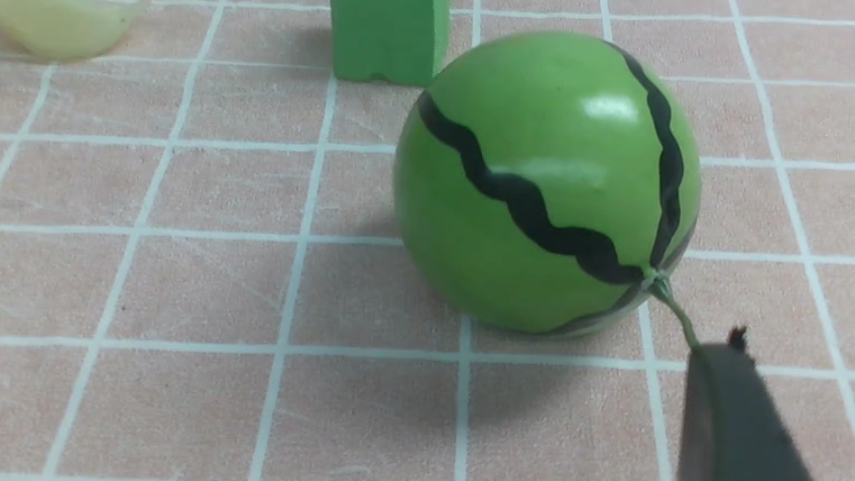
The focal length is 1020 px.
In reality, the green ball at (549,163) is 7.0 cm wide.
